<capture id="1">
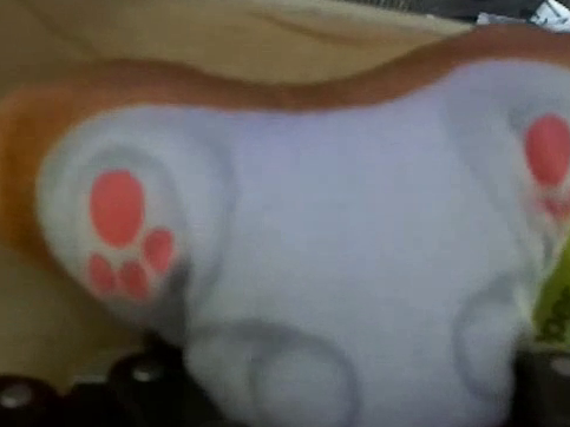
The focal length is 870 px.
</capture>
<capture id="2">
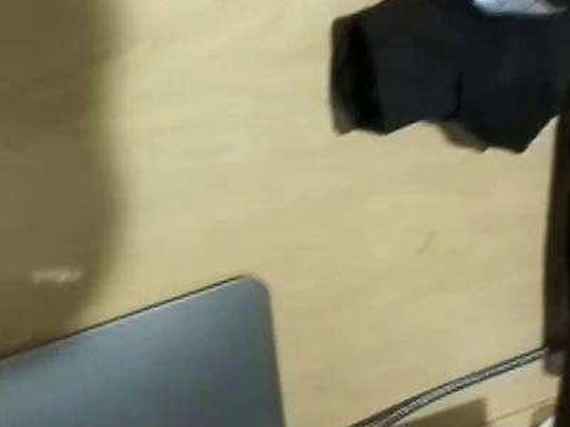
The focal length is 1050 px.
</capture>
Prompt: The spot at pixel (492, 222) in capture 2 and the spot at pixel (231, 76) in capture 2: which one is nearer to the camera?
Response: the spot at pixel (231, 76) in capture 2

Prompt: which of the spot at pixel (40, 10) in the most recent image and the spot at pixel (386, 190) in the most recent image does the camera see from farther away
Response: the spot at pixel (386, 190) in the most recent image

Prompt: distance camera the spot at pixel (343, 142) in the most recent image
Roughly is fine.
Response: 61 centimeters

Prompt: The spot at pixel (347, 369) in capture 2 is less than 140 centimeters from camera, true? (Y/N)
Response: Y

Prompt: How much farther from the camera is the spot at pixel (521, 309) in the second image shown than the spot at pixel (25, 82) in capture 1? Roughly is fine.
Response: 60 centimeters

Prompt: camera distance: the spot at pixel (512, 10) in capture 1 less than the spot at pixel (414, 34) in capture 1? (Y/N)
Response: N

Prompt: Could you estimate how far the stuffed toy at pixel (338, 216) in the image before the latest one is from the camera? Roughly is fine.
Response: 13 centimeters

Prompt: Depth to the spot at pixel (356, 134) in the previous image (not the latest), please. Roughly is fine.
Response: 13 centimeters

